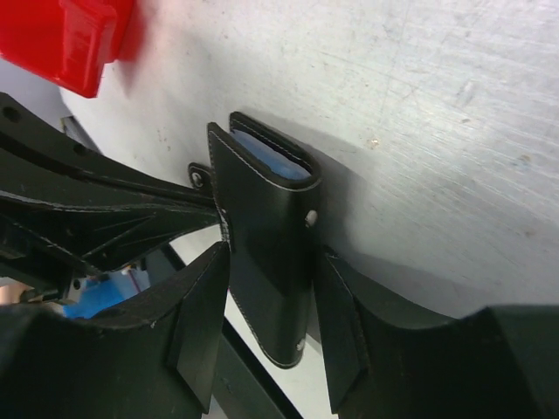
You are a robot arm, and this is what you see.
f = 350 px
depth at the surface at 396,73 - 0.098 m
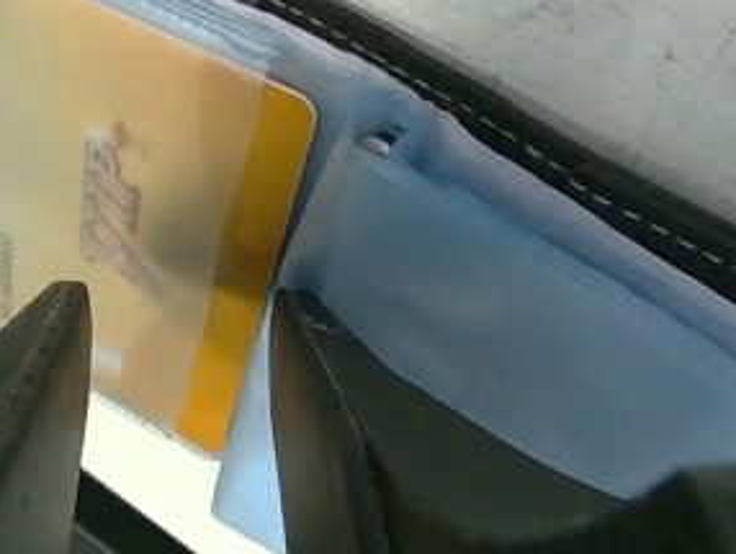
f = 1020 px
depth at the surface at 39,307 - 0.128 m
